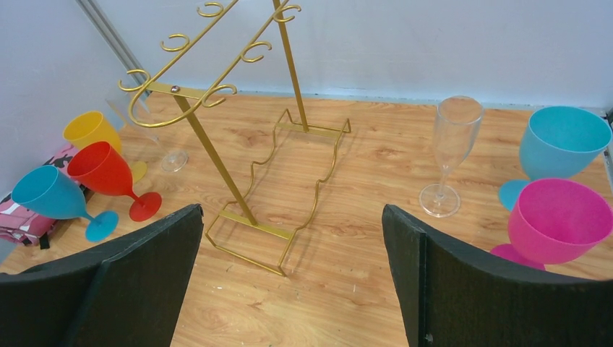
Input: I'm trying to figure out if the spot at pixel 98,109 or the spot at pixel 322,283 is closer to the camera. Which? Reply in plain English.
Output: Looks like the spot at pixel 322,283.
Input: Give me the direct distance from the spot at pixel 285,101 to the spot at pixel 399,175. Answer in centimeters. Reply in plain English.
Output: The distance is about 36.2 centimeters.
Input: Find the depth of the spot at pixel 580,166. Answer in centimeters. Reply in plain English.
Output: 38.2 centimeters from the camera.
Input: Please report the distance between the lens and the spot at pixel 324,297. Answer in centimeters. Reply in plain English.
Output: It's 48.1 centimeters away.
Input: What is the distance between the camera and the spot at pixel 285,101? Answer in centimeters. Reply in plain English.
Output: 79.9 centimeters or so.
